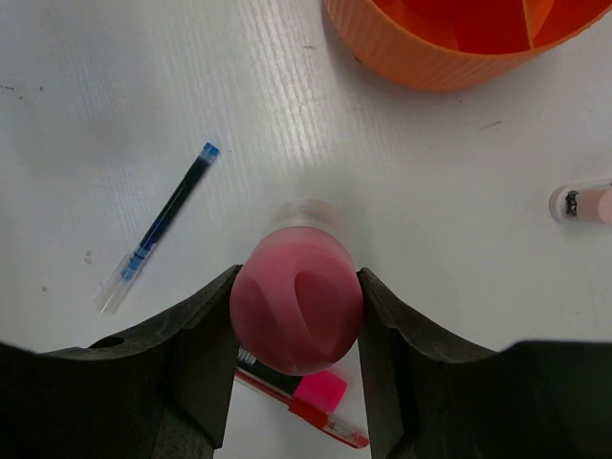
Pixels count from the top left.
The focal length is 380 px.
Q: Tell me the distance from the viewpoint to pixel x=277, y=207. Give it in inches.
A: Somewhere near 10.3 inches.
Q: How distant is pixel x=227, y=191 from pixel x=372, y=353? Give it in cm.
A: approx 18.7 centimeters
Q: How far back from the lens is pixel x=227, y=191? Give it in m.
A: That's 0.260 meters.
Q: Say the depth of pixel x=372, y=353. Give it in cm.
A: The depth is 9.8 centimeters.
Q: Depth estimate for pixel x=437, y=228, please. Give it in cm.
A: I'd say 26.6 centimeters.
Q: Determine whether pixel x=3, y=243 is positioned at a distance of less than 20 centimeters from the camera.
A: nope
